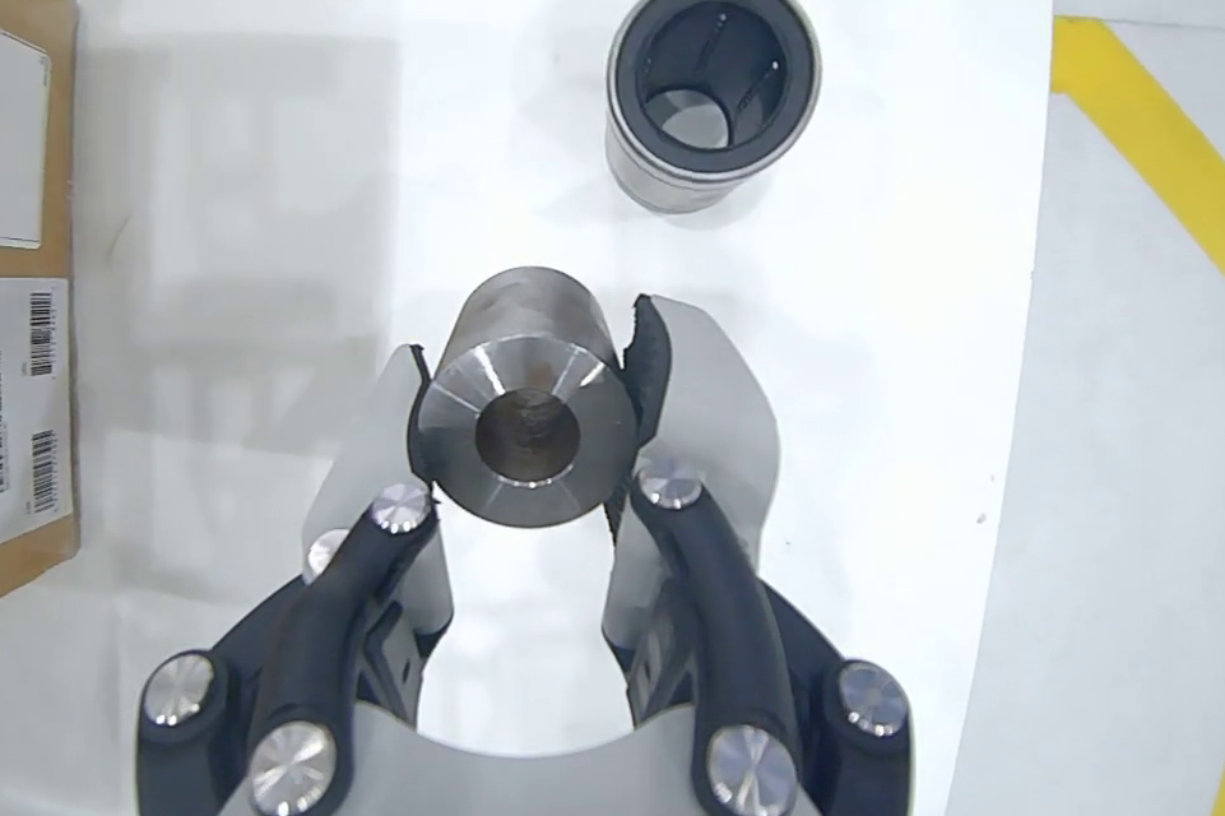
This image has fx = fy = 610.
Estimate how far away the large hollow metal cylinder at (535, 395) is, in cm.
9.7
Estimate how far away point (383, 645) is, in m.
0.08
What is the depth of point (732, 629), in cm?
7.0
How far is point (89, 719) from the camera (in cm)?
27.0
